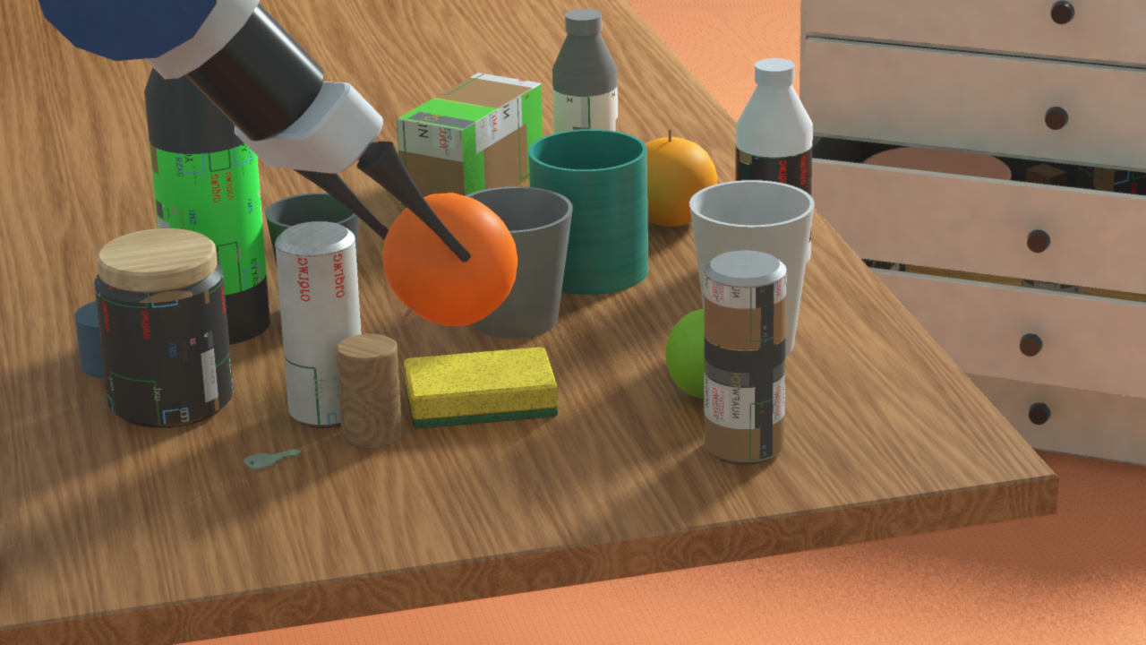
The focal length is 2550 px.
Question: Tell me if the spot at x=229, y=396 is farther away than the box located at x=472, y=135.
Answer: no

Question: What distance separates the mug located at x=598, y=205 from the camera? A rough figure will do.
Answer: 6 ft

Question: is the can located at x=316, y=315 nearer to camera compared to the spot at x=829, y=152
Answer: yes

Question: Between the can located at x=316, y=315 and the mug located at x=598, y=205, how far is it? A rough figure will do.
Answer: 1 ft

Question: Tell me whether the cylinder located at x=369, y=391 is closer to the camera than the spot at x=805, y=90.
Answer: yes

